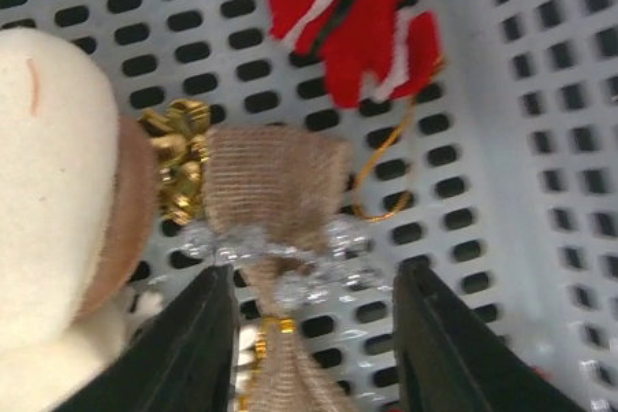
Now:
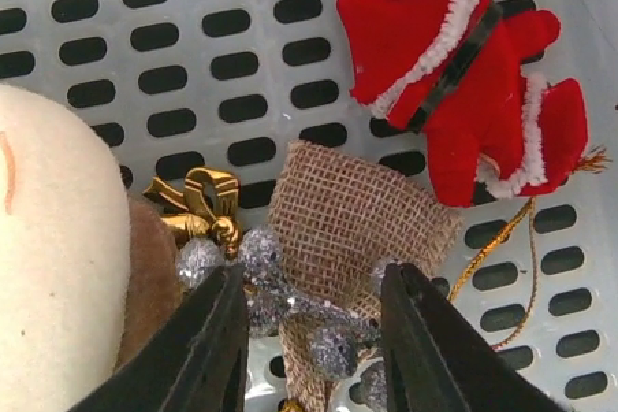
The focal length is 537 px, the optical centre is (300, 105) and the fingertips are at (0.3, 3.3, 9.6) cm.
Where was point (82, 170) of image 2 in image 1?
[85, 87]
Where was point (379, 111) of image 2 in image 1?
[289, 42]
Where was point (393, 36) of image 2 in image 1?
out of view
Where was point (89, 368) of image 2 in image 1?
[88, 224]
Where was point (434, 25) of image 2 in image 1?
out of view
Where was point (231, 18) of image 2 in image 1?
out of view
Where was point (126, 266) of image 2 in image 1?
[115, 155]
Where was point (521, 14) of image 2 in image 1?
out of view
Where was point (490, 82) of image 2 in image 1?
[366, 16]
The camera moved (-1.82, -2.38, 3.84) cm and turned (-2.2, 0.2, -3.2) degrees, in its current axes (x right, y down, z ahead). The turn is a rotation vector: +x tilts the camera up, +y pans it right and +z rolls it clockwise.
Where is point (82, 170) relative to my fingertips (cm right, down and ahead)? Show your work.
Same point in image 1: (85, 87)
Lens distortion: small
With the camera's turn undone = (85, 87) rotated by (2.2, -0.2, 3.2) degrees = (84, 54)
Shift in y = 54 - 170 = -116 px
Pixels from centre = 54 - 105 = -51 px
Depth = (focal length * move down - pixels from centre * move ahead) / shift = (537 * (-2.38) - (-51) * 3.84) / (-116) = (-1278.06 - (-195.84)) / (-116) = -1082.22 / (-116) = 9.3 cm
Right of the camera = (x - centre x) * depth / focal length = (82 - 300) * 9.3 / 537 = -3.8 cm
Down from the camera = (y - centre y) * depth / focal length = (170 - 105) * 9.3 / 537 = 1.1 cm
Offset = (right, down, depth) - fingertips = (-3.8, 1.1, 9.3) - (0.3, 3.3, 9.6) = (-4.1, -2.2, -0.3) cm
Between the fingers? no
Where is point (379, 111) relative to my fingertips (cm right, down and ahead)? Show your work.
Same point in image 1: (289, 42)
Lens distortion: small
With the camera's turn undone = (289, 42) rotated by (2.2, -0.2, 3.2) degrees = (291, 20)
Shift in y = 20 - 111 = -91 px
Pixels from centre = 20 - 105 = -85 px
Depth = (focal length * move down - pixels from centre * move ahead) / shift = (537 * (-2.38) - (-85) * 3.84) / (-91) = (-1278.06 - (-326.4)) / (-91) = -951.66 / (-91) = 10.5 cm
Right of the camera = (x - centre x) * depth / focal length = (379 - 300) * 10.5 / 537 = 1.5 cm
Down from the camera = (y - centre y) * depth / focal length = (111 - 105) * 10.5 / 537 = 0.1 cm
Offset = (right, down, depth) - fingertips = (1.5, 0.1, 10.5) - (0.3, 3.3, 9.6) = (1.2, -3.2, 0.9) cm
Between the fingers? no
